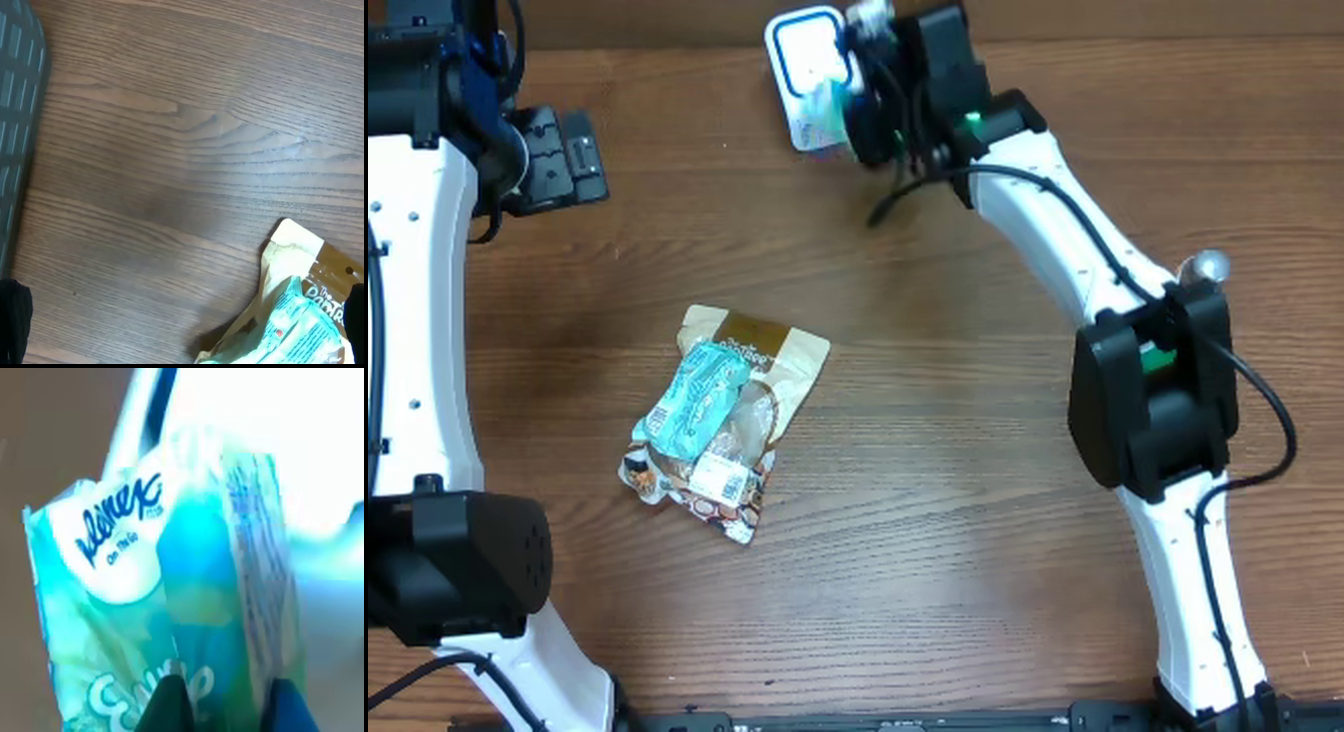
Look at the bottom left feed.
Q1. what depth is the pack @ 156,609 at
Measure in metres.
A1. Estimated at 0.097 metres.

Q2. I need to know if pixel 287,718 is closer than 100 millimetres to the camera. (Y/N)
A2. Y

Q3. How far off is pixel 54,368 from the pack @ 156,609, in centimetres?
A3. Straight line: 19.9 centimetres.

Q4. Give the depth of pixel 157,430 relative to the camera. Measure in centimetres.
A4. Around 16.4 centimetres.

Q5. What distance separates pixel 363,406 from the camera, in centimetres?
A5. About 15.4 centimetres from the camera.

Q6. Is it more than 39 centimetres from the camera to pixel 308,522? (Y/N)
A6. N

